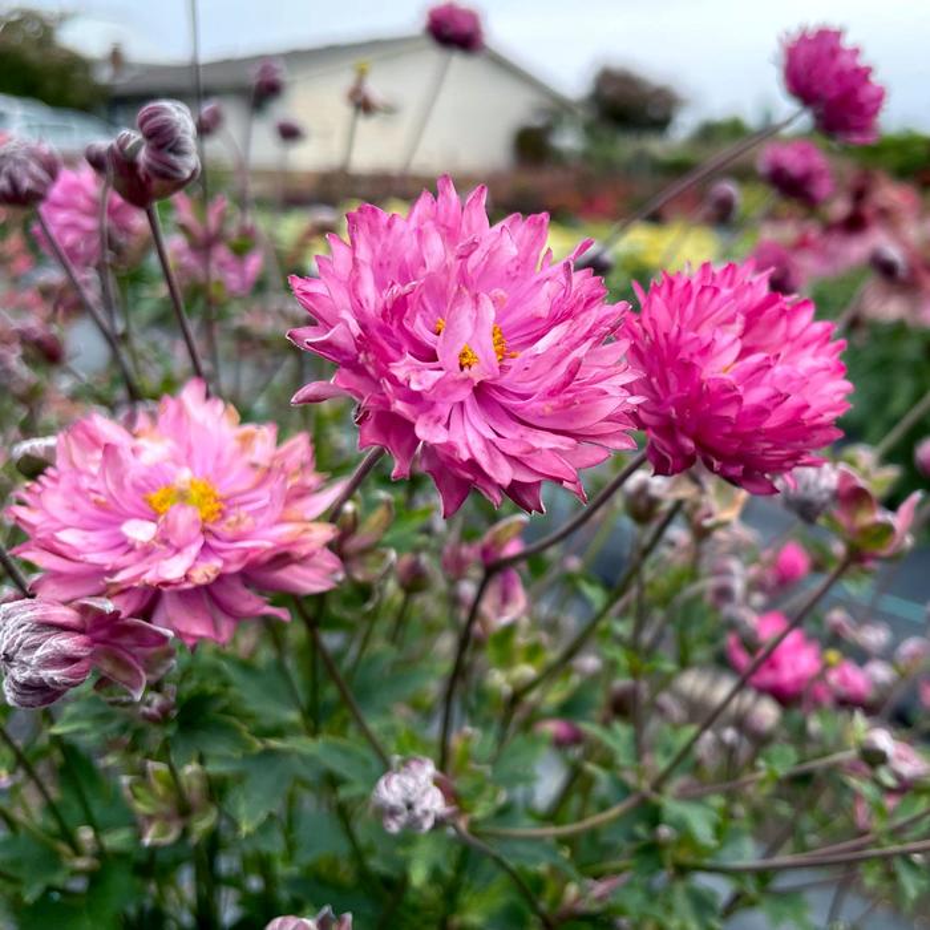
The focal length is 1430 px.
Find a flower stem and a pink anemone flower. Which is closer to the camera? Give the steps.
Flower stem: at (690, 743), depth: about 34.2 cm
Pink anemone flower: at (469, 350), depth: about 27.8 cm
Depths: 27.8 < 34.2
Answer: pink anemone flower
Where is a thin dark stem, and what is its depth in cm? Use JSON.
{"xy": [752, 670], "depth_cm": 34.2}
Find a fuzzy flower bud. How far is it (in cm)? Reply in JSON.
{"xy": [156, 154], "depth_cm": 29.9}
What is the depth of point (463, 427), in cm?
26.2
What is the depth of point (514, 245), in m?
0.271
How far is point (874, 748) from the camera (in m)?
0.354
